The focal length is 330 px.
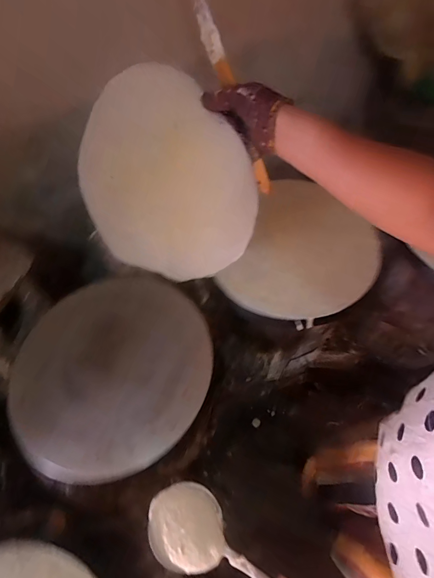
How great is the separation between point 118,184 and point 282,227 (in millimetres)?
361

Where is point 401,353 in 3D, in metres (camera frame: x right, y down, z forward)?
(0.565, 0.198, 1.010)

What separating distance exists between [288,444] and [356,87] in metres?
1.347

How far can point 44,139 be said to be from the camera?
2.776 feet

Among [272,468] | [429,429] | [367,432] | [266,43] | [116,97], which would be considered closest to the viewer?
[429,429]

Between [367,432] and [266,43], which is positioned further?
[266,43]

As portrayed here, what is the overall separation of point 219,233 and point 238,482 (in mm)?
1059

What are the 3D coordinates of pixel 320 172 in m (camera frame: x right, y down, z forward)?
(0.135, -0.152, 0.428)

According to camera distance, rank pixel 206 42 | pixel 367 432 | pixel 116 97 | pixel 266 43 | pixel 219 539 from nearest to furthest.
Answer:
1. pixel 219 539
2. pixel 206 42
3. pixel 116 97
4. pixel 367 432
5. pixel 266 43

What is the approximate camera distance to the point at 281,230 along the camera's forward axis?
29.38 inches

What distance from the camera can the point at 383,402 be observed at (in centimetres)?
134.7

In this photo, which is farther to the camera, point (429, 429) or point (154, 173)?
point (154, 173)

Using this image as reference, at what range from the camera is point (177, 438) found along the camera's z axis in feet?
1.834

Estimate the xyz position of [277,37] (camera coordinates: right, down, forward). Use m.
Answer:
(0.197, -0.816, 1.070)

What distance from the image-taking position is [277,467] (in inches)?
50.13

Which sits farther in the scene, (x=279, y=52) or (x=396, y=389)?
(x=396, y=389)

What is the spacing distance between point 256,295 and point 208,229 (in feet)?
0.563

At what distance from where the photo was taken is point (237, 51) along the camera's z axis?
1.147 m

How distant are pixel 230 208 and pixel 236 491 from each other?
3.679 feet

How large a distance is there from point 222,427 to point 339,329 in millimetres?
596

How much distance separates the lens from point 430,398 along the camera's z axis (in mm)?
288

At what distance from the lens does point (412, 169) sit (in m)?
0.369

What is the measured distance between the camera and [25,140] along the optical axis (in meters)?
0.835
